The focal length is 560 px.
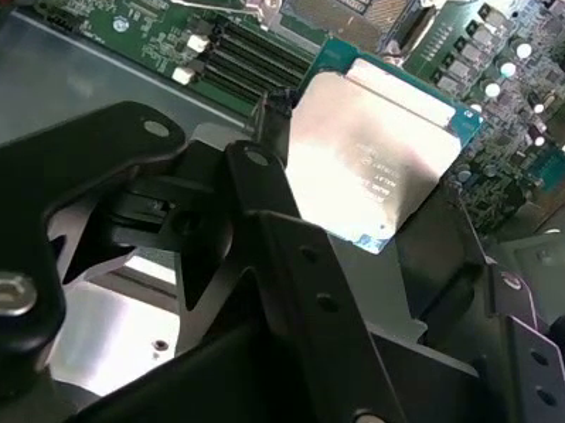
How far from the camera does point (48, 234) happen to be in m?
0.077

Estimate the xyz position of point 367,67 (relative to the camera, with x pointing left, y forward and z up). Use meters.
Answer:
(-0.021, 0.137, 0.036)

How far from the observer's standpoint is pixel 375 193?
0.153 metres

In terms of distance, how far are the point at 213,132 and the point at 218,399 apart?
73 mm

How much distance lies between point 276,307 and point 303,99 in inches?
2.85

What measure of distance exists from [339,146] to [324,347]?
0.081m

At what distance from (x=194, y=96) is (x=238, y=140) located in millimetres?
208

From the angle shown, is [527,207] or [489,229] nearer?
[527,207]

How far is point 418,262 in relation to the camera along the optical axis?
147 millimetres

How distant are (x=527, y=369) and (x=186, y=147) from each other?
2.95 inches

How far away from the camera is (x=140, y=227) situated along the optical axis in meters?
0.107

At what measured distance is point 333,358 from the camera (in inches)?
2.80

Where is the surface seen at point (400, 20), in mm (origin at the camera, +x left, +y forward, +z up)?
(-61, 286, 99)

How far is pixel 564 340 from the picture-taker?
0.111 m

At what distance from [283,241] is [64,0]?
10.26 inches

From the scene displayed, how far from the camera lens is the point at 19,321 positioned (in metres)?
0.063

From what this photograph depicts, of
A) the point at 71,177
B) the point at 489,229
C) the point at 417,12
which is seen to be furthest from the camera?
the point at 489,229

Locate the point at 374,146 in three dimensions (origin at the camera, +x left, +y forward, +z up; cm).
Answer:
(-2.4, 14.4, 1.7)

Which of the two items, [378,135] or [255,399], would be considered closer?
[255,399]

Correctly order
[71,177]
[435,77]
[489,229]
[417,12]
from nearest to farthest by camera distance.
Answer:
[71,177] → [417,12] → [435,77] → [489,229]

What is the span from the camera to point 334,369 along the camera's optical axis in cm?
6.9

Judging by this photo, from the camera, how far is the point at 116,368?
425mm

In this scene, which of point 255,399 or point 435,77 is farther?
point 435,77
